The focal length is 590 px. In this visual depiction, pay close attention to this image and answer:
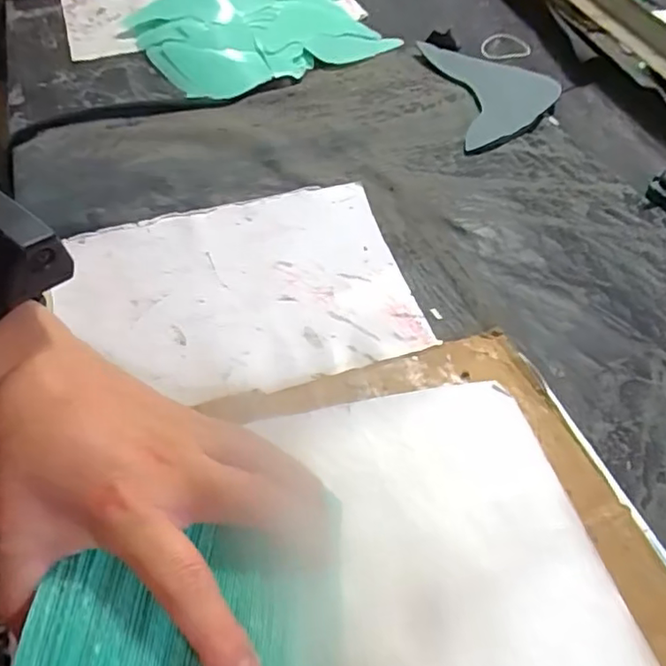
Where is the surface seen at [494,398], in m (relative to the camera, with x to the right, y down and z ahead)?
(0.103, 0.042, 0.378)

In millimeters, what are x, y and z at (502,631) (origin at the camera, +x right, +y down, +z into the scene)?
(85, 150, 298)

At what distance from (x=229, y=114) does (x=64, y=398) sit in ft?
1.273

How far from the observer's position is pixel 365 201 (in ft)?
1.641

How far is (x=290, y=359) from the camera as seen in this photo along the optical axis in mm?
410

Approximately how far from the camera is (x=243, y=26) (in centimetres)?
63.6

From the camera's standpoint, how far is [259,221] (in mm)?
484

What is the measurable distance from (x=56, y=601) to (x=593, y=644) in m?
0.251

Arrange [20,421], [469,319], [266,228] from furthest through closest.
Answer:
[266,228], [469,319], [20,421]

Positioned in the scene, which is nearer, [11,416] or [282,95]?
[11,416]

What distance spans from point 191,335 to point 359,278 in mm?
133

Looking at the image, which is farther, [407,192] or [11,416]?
[407,192]

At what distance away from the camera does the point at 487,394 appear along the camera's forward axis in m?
0.380

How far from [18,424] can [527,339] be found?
320mm

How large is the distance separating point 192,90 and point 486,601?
0.514 m

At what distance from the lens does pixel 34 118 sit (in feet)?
1.808

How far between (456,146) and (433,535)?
358 millimetres

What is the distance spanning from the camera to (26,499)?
0.794 feet

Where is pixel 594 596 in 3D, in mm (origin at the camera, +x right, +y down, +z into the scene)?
(136, 136, 307)

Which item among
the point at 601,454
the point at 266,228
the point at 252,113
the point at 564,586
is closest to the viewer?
the point at 564,586

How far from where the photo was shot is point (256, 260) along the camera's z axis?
0.458 metres

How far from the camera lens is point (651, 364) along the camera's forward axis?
409mm

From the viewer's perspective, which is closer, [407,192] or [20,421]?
[20,421]
